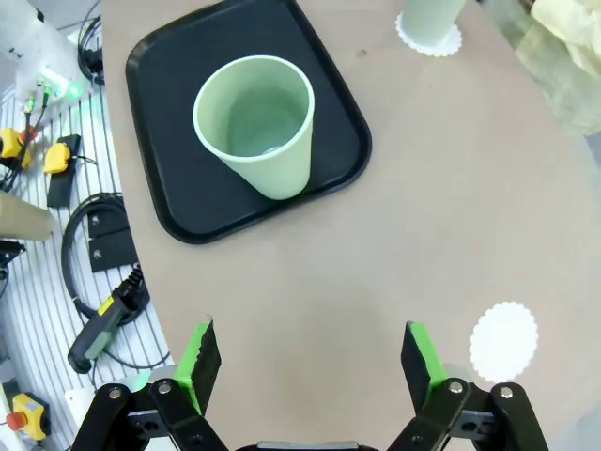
The estimated depth of pixel (393, 123) from the camera is 14.9 inches.
Pixel (561, 427) appears at a camera distance of 12.2 inches.
Pixel (516, 177) appears at a camera distance of 14.1 inches.
Measured from the camera, pixel (256, 417) is 13.7 inches away.
In camera coordinates, pixel (291, 287) has a depth of 14.4 inches.
The camera is separated from pixel (477, 360) by 13.3 inches.
